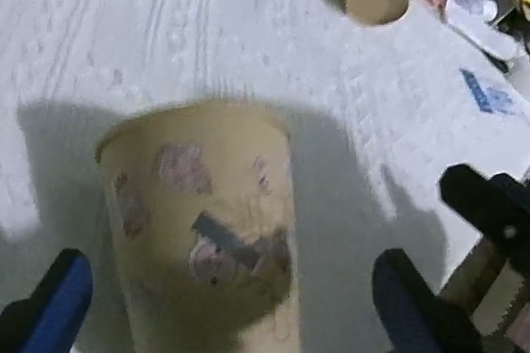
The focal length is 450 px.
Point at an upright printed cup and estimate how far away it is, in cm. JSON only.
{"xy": [203, 244], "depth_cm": 12.5}
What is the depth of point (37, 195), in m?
0.166
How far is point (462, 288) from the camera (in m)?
1.340
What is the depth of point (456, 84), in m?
0.407
